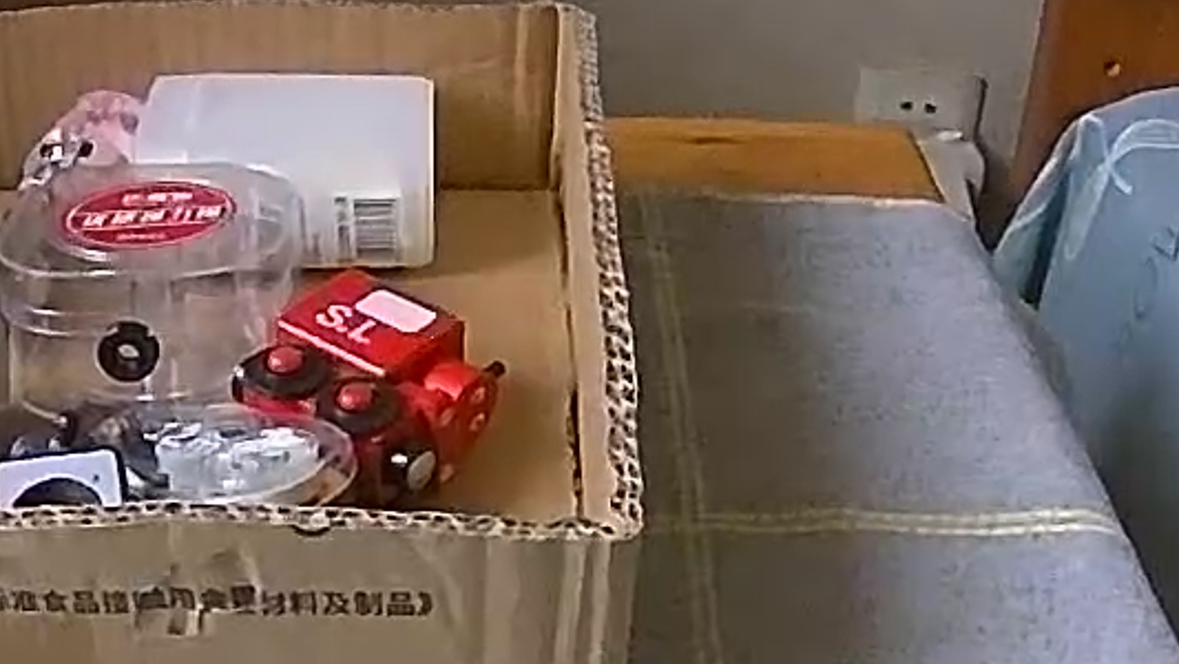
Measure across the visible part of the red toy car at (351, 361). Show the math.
True size ≈ 5.5 cm
Opposite edges: (288, 308), (464, 456)
Size in the image = √((464 − 288)² + (456 − 308)²) = 230 px
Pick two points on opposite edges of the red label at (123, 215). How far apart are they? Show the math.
True size ≈ 4.5 cm
Opposite edges: (60, 220), (238, 206)
Size in the image = √((238 − 60)² + (220 − 206)²) = 179 px
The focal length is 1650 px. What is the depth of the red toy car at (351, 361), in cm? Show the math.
Depth = focal length × true size / size in the image = 1650 × 5.5 / 230 = 39.5 cm
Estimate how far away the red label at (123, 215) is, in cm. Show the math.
Depth = focal length × true size / size in the image = 1650 × 4.5 / 179 = 41.5 cm
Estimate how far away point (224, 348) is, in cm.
38.6
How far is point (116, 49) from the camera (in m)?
0.481
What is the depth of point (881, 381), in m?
0.445
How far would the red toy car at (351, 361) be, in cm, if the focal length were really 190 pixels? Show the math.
Depth = focal length × true size / size in the image = 190 × 5.5 / 230 = 4.5 cm
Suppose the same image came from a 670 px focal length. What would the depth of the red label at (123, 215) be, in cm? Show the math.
Depth = focal length × true size / size in the image = 670 × 4.5 / 179 = 16.8 cm
